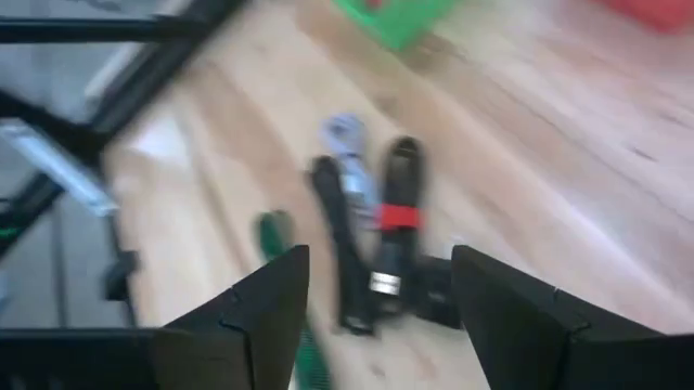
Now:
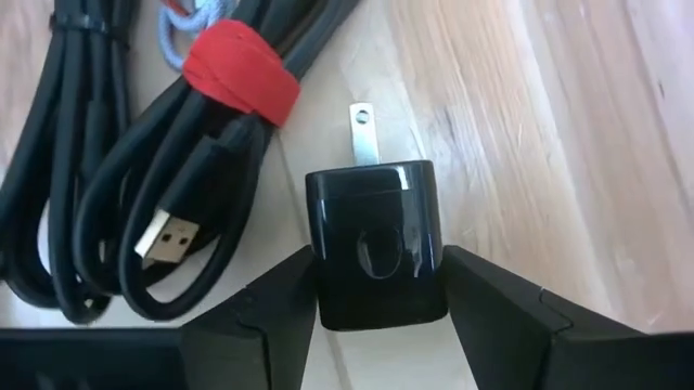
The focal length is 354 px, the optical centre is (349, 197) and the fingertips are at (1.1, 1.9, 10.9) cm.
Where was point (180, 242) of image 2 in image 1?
[395, 286]
